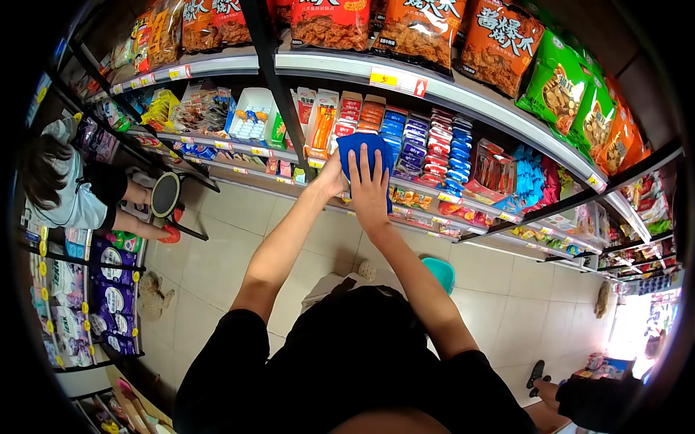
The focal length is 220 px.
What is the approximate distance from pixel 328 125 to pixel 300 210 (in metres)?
0.414

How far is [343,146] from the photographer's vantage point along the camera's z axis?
43.5cm

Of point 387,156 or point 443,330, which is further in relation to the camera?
point 387,156

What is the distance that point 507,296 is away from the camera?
4.421 ft

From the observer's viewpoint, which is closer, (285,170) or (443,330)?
(443,330)

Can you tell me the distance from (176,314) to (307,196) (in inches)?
69.50

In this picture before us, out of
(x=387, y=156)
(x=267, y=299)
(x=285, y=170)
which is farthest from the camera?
(x=285, y=170)

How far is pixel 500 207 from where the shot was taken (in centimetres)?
67.4

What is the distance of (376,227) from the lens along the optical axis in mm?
400

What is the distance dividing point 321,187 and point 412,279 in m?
0.236

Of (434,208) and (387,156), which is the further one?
(434,208)

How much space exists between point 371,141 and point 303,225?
0.726 feet

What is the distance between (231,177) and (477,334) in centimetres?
206.3

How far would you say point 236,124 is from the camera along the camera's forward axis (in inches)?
28.09

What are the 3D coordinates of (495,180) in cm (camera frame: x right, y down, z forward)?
(44.0, -10.1, 57.6)

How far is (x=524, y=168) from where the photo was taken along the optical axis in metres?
0.576

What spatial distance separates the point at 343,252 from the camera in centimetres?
136.3

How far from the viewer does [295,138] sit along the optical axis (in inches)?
23.41

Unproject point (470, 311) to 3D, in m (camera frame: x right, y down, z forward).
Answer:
(0.785, 0.660, 1.231)

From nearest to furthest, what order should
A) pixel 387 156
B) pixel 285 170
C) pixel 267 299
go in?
pixel 267 299 < pixel 387 156 < pixel 285 170

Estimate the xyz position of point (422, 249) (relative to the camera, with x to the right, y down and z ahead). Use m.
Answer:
(0.460, 0.237, 1.406)

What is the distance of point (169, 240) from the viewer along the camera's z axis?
1278 millimetres

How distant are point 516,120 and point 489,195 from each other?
1.167 ft
